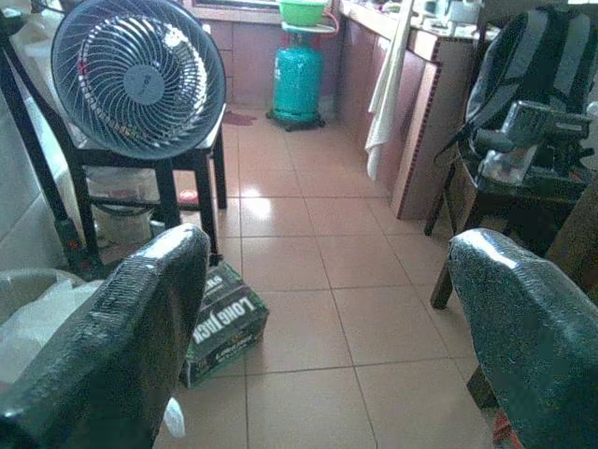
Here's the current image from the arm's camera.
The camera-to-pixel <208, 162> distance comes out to 39.4 inches.
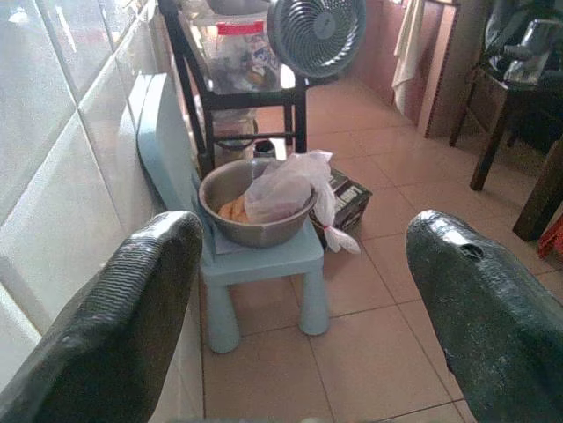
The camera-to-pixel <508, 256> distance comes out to 2.7 inches.
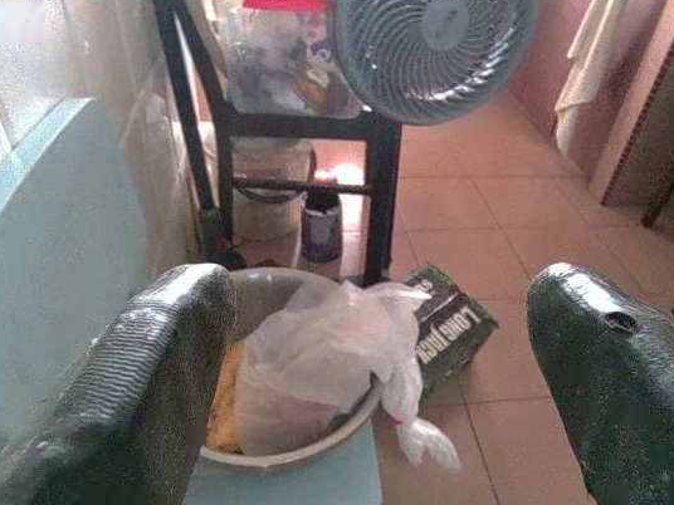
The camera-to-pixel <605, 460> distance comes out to 2.9 inches.
